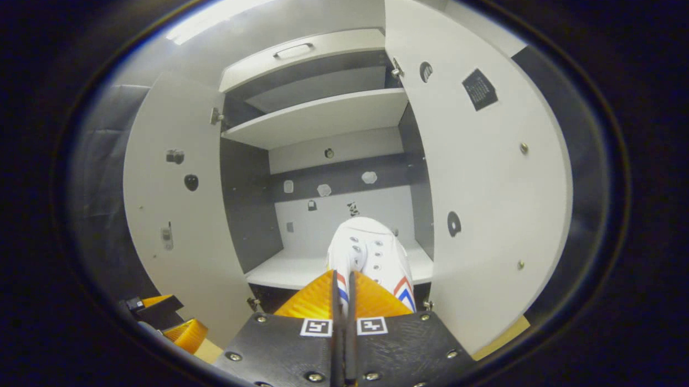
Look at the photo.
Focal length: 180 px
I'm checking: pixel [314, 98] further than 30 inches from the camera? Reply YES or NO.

NO

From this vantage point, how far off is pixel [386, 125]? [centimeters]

57 centimeters

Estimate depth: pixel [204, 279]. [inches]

9 inches

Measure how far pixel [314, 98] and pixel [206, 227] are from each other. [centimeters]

59 centimeters

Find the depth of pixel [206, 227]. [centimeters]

30 centimeters

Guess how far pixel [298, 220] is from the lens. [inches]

26 inches

